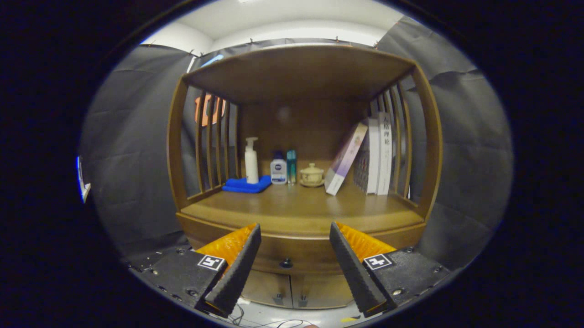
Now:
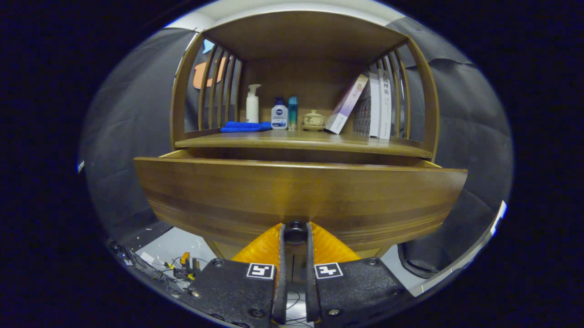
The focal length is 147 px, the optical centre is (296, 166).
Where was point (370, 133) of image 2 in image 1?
[368, 190]
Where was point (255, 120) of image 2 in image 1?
[255, 177]
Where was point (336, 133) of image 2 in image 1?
[333, 194]
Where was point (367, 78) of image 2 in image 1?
[366, 127]
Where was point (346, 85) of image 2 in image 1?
[345, 132]
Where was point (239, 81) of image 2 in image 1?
[236, 126]
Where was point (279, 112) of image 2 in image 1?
[278, 167]
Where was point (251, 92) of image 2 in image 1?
[249, 146]
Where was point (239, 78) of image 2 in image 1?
[236, 123]
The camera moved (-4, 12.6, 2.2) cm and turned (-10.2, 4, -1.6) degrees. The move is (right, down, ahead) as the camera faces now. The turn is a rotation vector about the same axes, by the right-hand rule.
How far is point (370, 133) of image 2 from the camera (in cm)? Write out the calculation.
Match in image 1: (368, 190)
Lens distortion: too large to triangulate
Estimated depth ≈ 38.4 cm
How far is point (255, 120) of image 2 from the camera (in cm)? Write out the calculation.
Match in image 1: (255, 177)
Lens distortion: too large to triangulate
Estimated depth ≈ 47.6 cm
